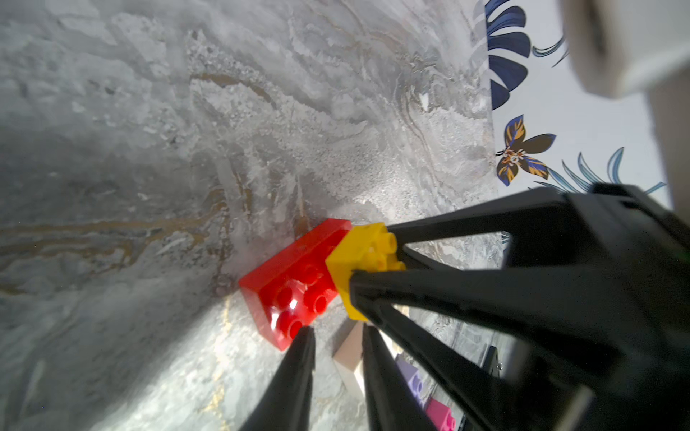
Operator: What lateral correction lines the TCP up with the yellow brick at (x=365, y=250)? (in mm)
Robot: Right: 12 mm
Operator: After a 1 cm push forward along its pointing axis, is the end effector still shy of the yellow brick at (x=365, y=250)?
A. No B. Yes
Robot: B
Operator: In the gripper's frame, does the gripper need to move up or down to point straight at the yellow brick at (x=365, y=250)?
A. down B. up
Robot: B
